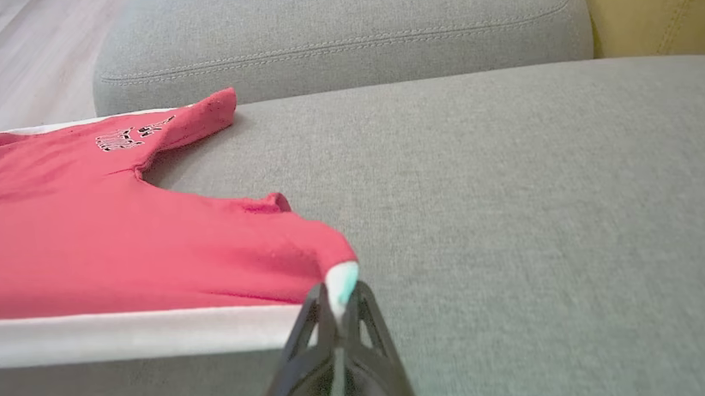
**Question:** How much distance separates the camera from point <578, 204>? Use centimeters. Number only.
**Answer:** 21.8

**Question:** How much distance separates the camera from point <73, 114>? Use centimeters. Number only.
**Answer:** 107.9

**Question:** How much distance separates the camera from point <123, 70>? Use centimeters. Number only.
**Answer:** 47.7

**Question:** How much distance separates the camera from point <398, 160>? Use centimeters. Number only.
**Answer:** 25.8

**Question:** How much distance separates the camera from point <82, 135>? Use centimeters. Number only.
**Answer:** 28.7

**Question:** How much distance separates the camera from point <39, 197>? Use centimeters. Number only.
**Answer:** 23.6

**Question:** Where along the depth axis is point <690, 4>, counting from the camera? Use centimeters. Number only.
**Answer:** 38.1

